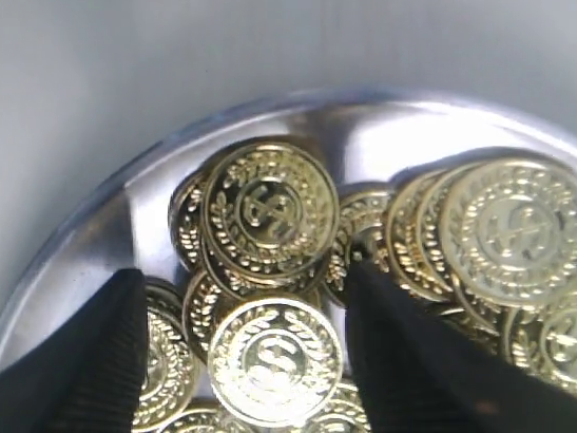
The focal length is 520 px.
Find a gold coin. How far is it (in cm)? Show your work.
Pixel: (507, 227)
Endpoints: (507, 158), (507, 304)
Size in the image = 304 - 158 = 146 px
Actual size ≈ 3.4 cm
Depth = focal length × actual size / size in the image = 520 × 3.4 / 146 = 12.1 cm
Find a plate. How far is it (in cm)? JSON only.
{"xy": [377, 134], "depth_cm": 12.9}
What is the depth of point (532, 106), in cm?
13.4
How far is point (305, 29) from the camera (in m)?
0.140
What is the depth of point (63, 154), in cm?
14.7
